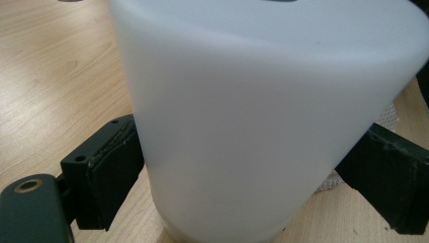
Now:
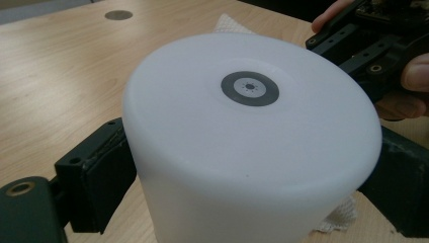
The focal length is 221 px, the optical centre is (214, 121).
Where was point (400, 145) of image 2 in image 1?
on the gripper
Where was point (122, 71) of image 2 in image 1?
[83, 52]
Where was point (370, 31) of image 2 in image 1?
out of view
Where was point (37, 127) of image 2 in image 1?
out of view
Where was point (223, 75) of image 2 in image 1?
out of view
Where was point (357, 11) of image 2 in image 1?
out of view
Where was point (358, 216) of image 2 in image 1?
hidden
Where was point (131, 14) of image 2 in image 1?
out of view
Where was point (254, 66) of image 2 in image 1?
out of view
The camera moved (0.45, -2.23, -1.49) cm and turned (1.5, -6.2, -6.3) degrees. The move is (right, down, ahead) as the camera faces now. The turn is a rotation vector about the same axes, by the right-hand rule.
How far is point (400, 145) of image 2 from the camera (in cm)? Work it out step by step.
Match in image 1: it moves with the camera, so can't triangulate
Depth: about 6.7 cm
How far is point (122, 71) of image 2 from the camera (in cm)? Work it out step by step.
Match in image 1: (83, 52)
Lens distortion: small
With the camera's turn undone = (83, 52) rotated by (-1.5, 6.2, 6.3) degrees = (122, 50)
Shift in y = 50 - 71 = -21 px
Pixels from centre = 50 - 121 = -71 px
Depth = (focal length * move down - pixels from centre * move ahead) / shift = (221 * (-2.23) - (-71) * (-1.49)) / (-21) = (-492.83 - 105.79) / (-21) = -598.62 / (-21) = 28.5 cm
